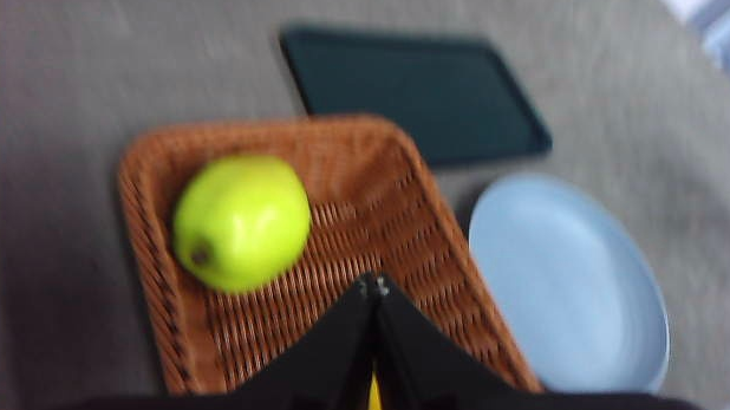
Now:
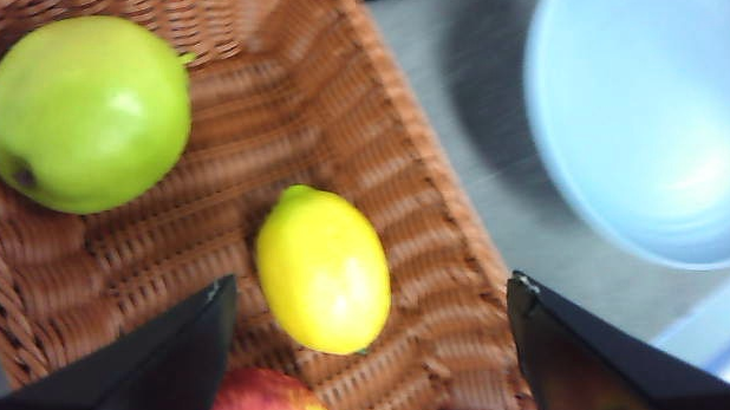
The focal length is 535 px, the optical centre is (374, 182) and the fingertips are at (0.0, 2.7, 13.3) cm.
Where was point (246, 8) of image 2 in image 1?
[340, 166]
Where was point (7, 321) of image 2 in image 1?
[180, 359]
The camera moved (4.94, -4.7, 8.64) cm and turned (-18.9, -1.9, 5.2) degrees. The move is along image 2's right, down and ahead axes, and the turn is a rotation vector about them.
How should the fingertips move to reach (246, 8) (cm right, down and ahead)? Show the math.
In image 1: (340, 166)
Lens distortion: small
With the camera's turn undone = (340, 166) rotated by (18.9, 1.9, -5.2) degrees = (346, -16)
Disparity in x = 346 - 246 = 100 px
Pixels from centre = 346 - 374 = -28 px
Depth = (focal length × move right - pixels from centre × move ahead) / disparity = (535 × 4.94 - (-28) × 8.64) / 100 = (2642.9 - (-241.92)) / 100 = 2884.82 / 100 = 28.8 cm
Right of the camera = (x - centre x) × depth / focal length = (246 - 374) × 28.8 / 535 = -6.9 cm
Down from the camera = (y - centre y) × depth / focal length = (8 - 182) × 28.8 / 535 = -9.4 cm
From the fingertips = (right, down, depth) - fingertips = (-6.9, -9.4, 28.8) - (0.0, 2.7, 13.3) = (-6.9, -12.1, 15.5) cm
Is that point where the fingertips would close? no
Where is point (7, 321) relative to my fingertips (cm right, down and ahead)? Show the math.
In image 1: (180, 359)
Lens distortion: small
With the camera's turn undone = (180, 359) rotated by (18.9, 1.9, -5.2) degrees = (218, 191)
Disparity in x = 218 - 7 = 211 px
Pixels from centre = 218 - 374 = -156 px
Depth = (focal length × move right - pixels from centre × move ahead) / disparity = (535 × 4.94 - (-156) × 8.64) / 211 = (2642.9 - (-1347.84)) / 211 = 3990.74 / 211 = 18.9 cm
Right of the camera = (x - centre x) × depth / focal length = (7 - 374) × 18.9 / 535 = -13.0 cm
Down from the camera = (y - centre y) × depth / focal length = (321 - 182) × 18.9 / 535 = 4.9 cm
From the fingertips = (right, down, depth) - fingertips = (-13.0, 4.9, 18.9) - (0.0, 2.7, 13.3) = (-13.0, 2.2, 5.6) cm
Is that point where the fingertips would close? no
